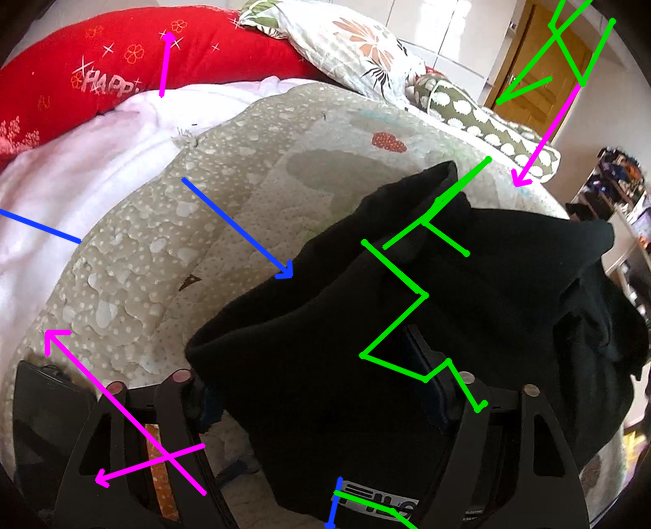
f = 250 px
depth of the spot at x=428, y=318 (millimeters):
113
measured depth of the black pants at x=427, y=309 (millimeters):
117
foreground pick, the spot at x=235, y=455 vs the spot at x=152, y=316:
spot at x=235, y=455
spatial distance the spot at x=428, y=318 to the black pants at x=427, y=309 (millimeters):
5
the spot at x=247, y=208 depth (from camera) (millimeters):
176
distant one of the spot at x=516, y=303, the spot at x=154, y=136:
spot at x=154, y=136
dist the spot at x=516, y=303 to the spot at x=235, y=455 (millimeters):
171
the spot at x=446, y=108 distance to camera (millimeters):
411
